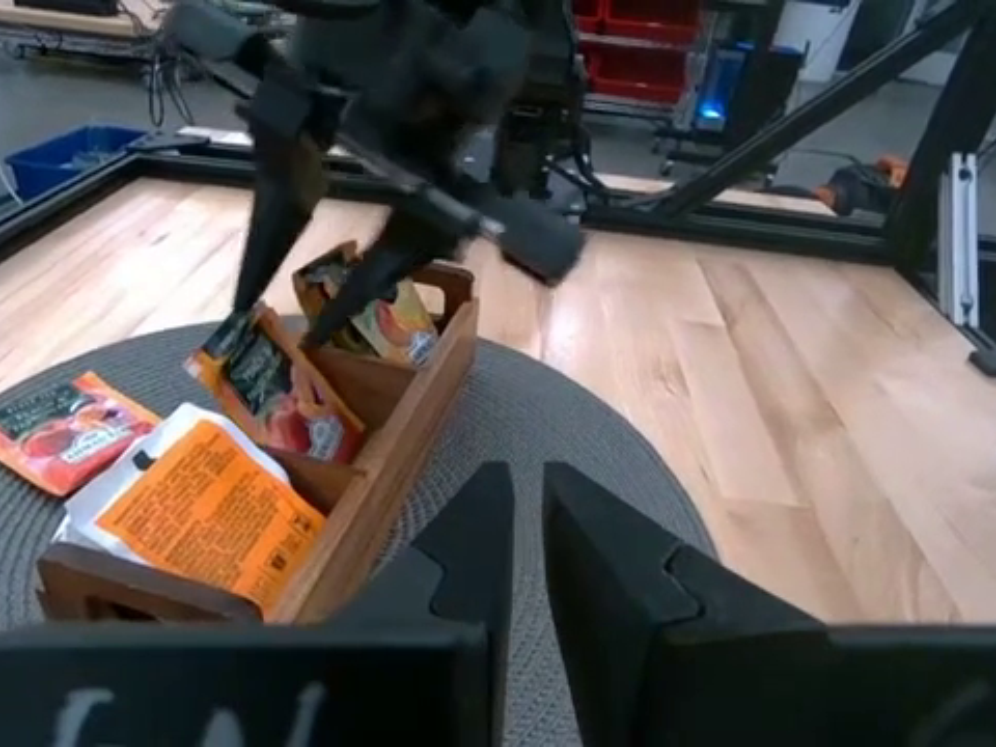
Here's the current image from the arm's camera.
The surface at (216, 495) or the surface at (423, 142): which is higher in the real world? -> the surface at (423, 142)
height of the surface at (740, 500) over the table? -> about 0.0 centimeters
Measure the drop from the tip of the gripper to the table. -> about 14.9 centimeters
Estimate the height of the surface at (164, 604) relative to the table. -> about 6.1 centimeters
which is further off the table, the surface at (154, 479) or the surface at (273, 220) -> the surface at (273, 220)
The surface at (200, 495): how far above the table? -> about 5.9 centimeters
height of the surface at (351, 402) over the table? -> about 2.6 centimeters
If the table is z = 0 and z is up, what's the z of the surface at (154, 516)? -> about 6.2 centimeters
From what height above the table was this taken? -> about 22.5 centimeters
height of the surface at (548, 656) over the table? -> about 0.0 centimeters
